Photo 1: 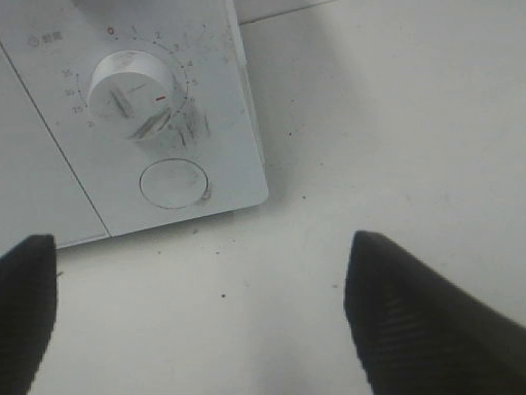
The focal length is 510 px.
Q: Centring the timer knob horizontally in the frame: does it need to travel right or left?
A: right
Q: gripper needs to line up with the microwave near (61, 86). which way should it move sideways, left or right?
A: left
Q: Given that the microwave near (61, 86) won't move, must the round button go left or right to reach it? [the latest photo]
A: left
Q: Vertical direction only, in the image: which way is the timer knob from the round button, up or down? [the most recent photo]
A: up
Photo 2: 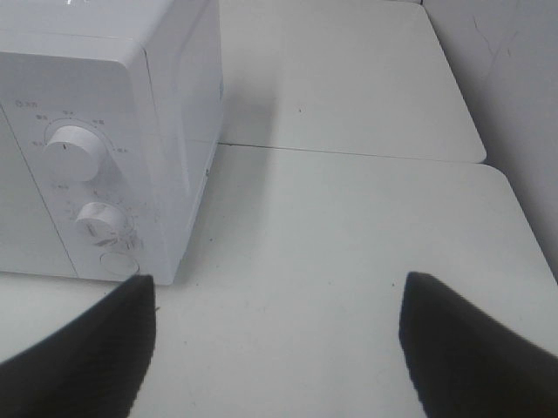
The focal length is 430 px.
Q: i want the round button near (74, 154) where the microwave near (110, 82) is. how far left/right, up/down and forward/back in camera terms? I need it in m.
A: 0.033 right / 0.043 up / 0.021 back
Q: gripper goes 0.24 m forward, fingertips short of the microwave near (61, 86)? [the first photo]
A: no
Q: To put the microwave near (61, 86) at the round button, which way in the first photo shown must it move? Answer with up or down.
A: down
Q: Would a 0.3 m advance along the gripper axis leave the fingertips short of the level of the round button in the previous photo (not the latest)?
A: no
